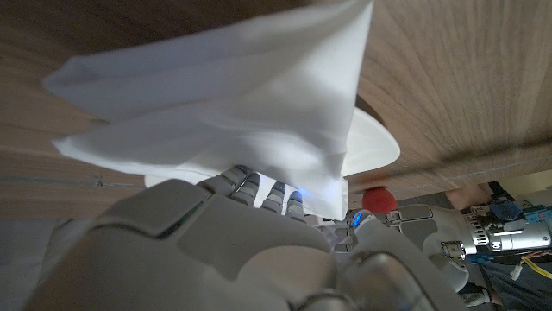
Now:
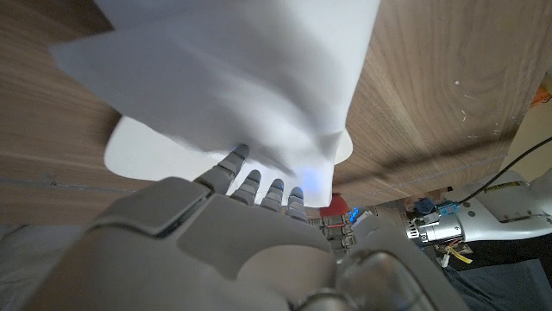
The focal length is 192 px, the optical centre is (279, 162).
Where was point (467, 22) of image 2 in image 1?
out of view
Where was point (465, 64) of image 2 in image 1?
out of view
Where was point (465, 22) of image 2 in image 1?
out of view
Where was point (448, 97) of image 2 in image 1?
out of view
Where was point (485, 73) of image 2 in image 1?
out of view
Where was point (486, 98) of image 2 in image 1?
out of view
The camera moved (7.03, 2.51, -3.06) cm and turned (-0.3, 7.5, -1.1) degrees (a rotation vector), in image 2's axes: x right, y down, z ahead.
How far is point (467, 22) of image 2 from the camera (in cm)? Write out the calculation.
Match in image 1: out of view, so can't triangulate
Depth ≈ 13.2 cm
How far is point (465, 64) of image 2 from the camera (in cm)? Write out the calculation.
Match in image 1: out of view, so can't triangulate
Depth ≈ 16.6 cm
